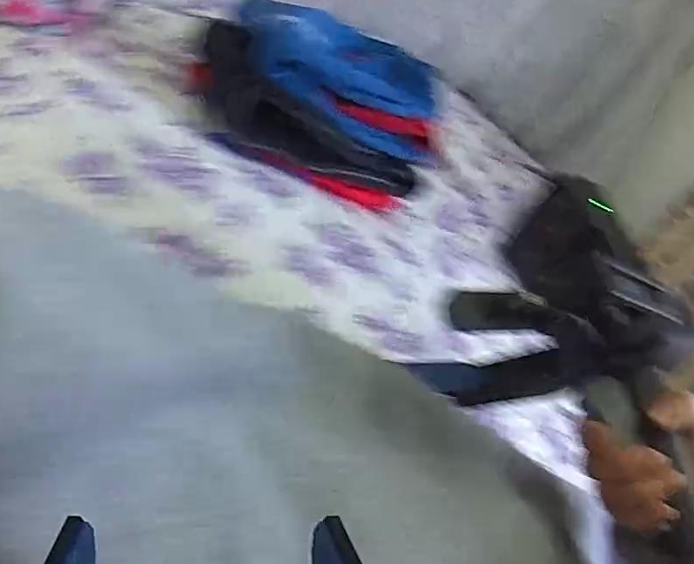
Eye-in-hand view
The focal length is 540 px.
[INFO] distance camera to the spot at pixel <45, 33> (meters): 0.392
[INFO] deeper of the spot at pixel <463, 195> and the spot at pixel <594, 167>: spot at pixel <594, 167>
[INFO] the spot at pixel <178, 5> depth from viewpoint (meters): 0.699
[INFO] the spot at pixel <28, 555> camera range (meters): 0.107
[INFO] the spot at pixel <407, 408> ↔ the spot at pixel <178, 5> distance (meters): 0.697
